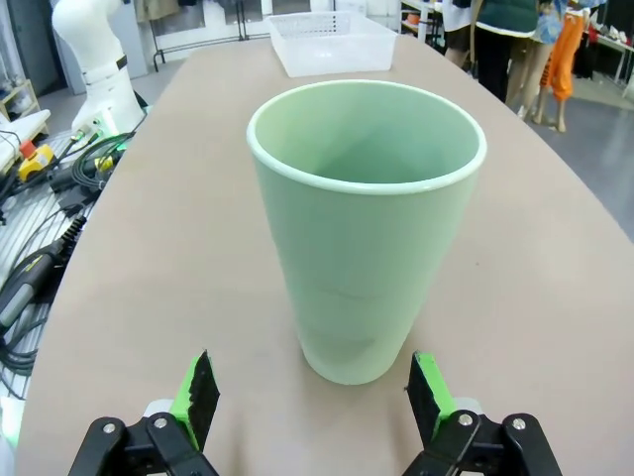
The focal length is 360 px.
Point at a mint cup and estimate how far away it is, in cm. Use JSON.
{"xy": [369, 164], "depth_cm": 17.3}
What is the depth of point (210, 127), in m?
0.47
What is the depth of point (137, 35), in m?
2.88
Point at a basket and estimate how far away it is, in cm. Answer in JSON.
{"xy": [324, 42], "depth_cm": 52.2}
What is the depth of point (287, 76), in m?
0.59
